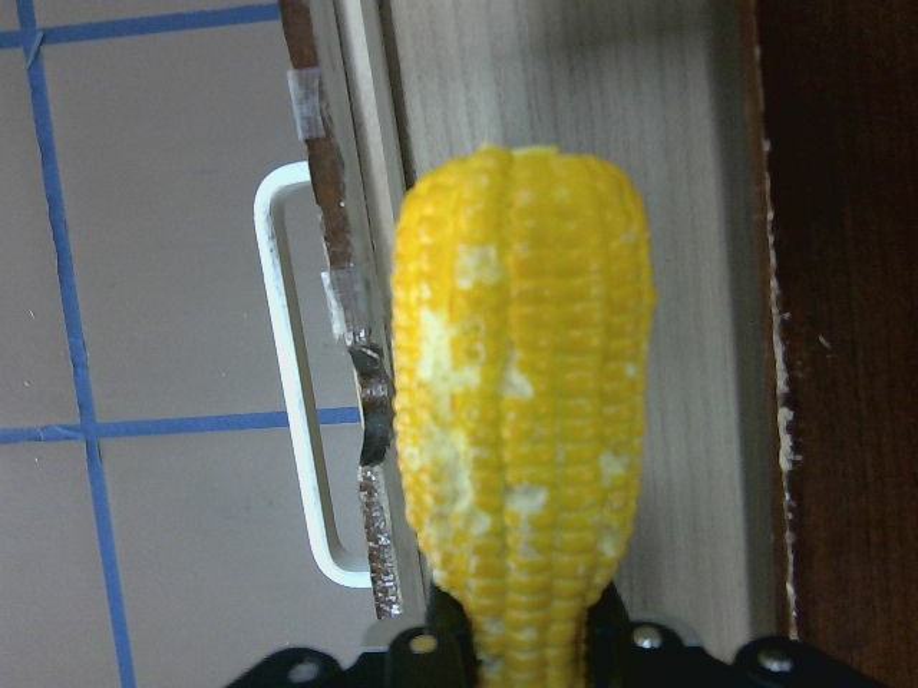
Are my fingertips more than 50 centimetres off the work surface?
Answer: no
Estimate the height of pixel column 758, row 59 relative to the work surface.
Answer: about 20.4 centimetres
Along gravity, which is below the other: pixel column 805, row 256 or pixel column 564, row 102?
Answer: pixel column 564, row 102
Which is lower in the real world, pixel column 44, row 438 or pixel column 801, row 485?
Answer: pixel column 44, row 438
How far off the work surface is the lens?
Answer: about 38.6 centimetres
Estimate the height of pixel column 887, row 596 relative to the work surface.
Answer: about 20.9 centimetres
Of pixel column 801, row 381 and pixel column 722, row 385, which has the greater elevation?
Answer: pixel column 801, row 381
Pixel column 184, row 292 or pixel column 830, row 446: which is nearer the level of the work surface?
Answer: pixel column 184, row 292
